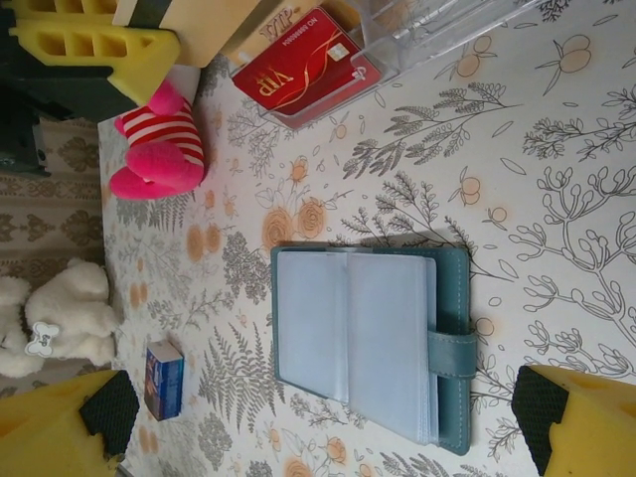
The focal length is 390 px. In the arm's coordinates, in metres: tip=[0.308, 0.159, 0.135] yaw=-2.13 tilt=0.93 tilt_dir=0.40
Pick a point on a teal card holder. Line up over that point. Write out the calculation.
Teal card holder: pixel (449, 362)
Spot straight below the gripper: (523, 320)
Error right in the picture ≈ -0.029 m
Error up in the picture ≈ -0.020 m
Picture right, in the arm's axes = (cos(yaw), sin(yaw)) = (cos(-2.13), sin(-2.13)) = (-0.531, -0.848)
Picture up, in the arm's axes = (-sin(yaw), cos(yaw)) = (0.848, -0.531)
Move = error right * picture right + error up * picture up = -0.029 * (-0.531, -0.848) + (-0.020) * (0.848, -0.531) = (-0.002, 0.035) m
New position = tip + move = (0.308, 0.159) + (-0.002, 0.035) = (0.306, 0.194) m
Length of the move = sqrt((-0.002)^2 + 0.035^2) = 0.035 m
Already lined up (within 0.02 m)? 0.035 >= 0.02, so no
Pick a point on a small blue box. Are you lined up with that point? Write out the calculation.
Small blue box: pixel (164, 362)
Spot straight below the gripper: (523, 320)
Error right in the picture ≈ -0.369 m
Error up in the picture ≈ -0.083 m
Picture right, in the arm's axes = (cos(yaw), sin(yaw)) = (cos(-2.13), sin(-2.13)) = (-0.531, -0.848)
Picture up, in the arm's axes = (-sin(yaw), cos(yaw)) = (0.848, -0.531)
Move = error right * picture right + error up * picture up = -0.369 * (-0.531, -0.848) + (-0.083) * (0.848, -0.531) = (0.126, 0.357) m
New position = tip + move = (0.308, 0.159) + (0.126, 0.357) = (0.434, 0.516) m
Length of the move = sqrt(0.126^2 + 0.357^2) = 0.379 m
Lined up (within 0.02 m)? 0.379 >= 0.02, so no
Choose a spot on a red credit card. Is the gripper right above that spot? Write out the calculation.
Red credit card: pixel (305, 65)
Spot straight below the gripper: (523, 320)
Error right in the picture ≈ -0.100 m
Error up in the picture ≈ 0.144 m
Picture right, in the arm's axes = (cos(yaw), sin(yaw)) = (cos(-2.13), sin(-2.13)) = (-0.531, -0.848)
Picture up, in the arm's axes = (-sin(yaw), cos(yaw)) = (0.848, -0.531)
Move = error right * picture right + error up * picture up = -0.100 * (-0.531, -0.848) + 0.144 * (0.848, -0.531) = (0.175, 0.008) m
New position = tip + move = (0.308, 0.159) + (0.175, 0.008) = (0.483, 0.167) m
Length of the move = sqrt(0.175^2 + 0.008^2) = 0.175 m
Lined up (within 0.02 m)? 0.175 >= 0.02, so no
